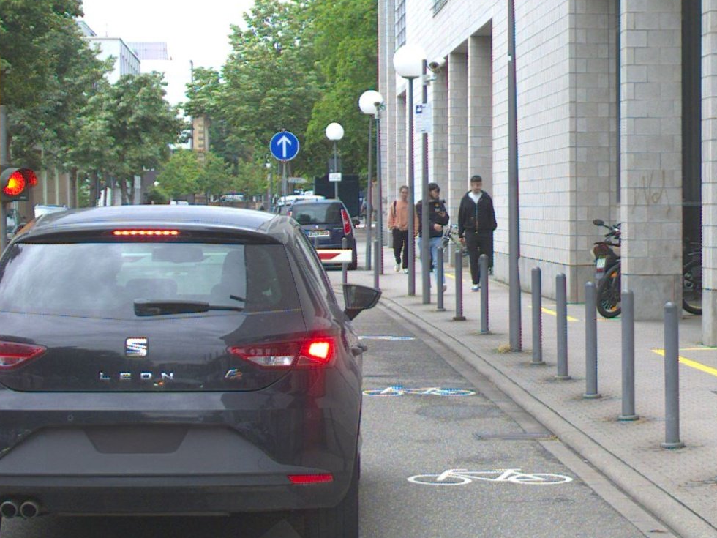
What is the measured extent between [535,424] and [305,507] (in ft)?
23.5

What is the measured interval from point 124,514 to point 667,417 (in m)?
7.57

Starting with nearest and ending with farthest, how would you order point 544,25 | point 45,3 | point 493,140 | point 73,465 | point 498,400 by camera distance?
point 73,465, point 498,400, point 544,25, point 493,140, point 45,3

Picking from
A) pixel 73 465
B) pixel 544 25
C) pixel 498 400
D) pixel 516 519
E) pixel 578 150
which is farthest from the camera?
pixel 544 25

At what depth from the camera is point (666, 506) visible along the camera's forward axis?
1212 cm

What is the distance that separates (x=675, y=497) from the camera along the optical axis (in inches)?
491

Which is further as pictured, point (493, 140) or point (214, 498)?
point (493, 140)

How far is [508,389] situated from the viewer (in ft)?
64.9

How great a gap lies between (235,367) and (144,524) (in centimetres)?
69

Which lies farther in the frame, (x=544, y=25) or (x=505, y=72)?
(x=505, y=72)

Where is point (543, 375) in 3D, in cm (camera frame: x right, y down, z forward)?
(150, 86, 2032)

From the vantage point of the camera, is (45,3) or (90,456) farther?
(45,3)

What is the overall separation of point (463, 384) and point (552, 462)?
5.57 meters

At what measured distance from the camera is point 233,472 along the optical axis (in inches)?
377

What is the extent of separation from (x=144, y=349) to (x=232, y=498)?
65 cm

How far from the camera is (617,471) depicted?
1380 centimetres

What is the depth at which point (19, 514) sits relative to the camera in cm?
961

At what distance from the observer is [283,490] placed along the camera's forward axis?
31.5ft

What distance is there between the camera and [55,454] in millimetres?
9584

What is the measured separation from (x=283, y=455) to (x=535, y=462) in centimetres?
507

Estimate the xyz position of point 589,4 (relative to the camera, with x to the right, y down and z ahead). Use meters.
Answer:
(3.15, -3.59, 34.07)

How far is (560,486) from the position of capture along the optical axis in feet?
43.0

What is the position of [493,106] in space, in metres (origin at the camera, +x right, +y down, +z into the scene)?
(2.70, -3.23, 50.22)
